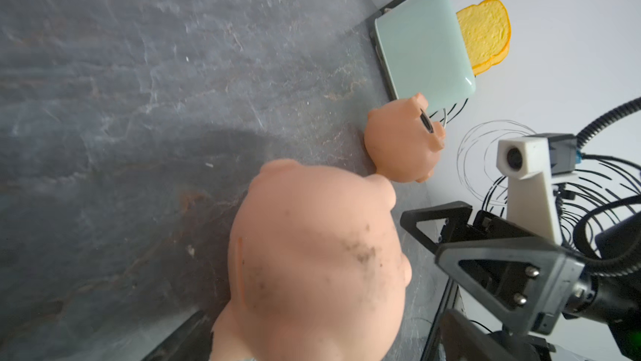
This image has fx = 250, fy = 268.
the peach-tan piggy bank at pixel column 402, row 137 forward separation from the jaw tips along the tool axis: 9.9 in.
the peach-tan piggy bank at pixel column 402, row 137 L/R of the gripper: Right.
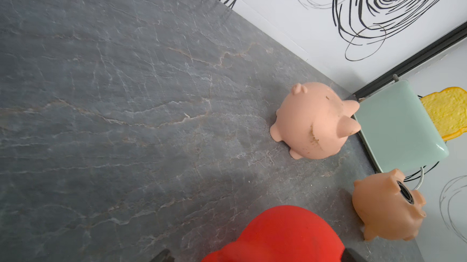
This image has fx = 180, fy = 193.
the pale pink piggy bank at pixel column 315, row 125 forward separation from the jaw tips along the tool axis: 6.8 in.
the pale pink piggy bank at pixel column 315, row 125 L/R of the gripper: Right.
